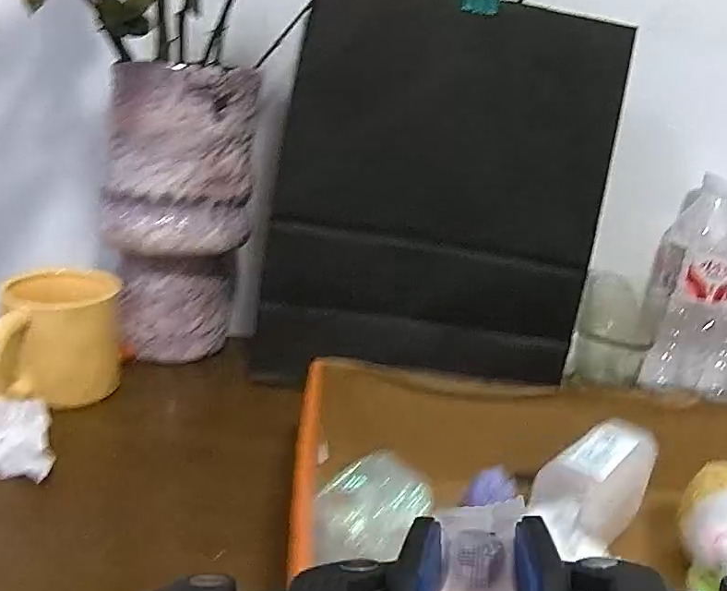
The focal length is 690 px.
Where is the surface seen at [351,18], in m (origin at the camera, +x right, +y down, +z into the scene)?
(-0.015, -0.209, 0.492)

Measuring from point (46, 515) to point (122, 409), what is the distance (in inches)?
5.45

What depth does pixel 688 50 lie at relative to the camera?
1.918 ft

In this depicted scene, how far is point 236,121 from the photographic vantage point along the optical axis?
52.2 centimetres

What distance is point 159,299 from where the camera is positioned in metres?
0.542

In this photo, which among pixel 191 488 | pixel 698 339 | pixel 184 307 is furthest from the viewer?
pixel 698 339

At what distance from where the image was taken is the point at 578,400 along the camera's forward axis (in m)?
0.419

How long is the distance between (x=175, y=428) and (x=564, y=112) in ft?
1.193

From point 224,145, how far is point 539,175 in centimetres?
24.2

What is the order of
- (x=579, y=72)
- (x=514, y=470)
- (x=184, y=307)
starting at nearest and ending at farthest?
(x=514, y=470) → (x=579, y=72) → (x=184, y=307)

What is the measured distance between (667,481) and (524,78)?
1.040 feet

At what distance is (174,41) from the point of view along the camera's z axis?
1.578ft

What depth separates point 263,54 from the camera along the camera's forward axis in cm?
59.6

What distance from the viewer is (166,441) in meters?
0.436

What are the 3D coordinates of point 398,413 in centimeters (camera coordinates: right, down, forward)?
(2.1, 7.1, 41.5)

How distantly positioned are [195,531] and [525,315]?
12.22 inches

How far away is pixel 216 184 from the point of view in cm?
51.9

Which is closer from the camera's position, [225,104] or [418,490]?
[418,490]

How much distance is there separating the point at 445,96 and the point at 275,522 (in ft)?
1.070

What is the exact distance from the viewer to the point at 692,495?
1.135 feet

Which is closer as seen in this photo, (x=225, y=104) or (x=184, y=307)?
(x=225, y=104)

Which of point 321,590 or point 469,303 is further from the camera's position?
point 469,303

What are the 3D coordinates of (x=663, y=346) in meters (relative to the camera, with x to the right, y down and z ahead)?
(0.289, 0.047, 0.622)
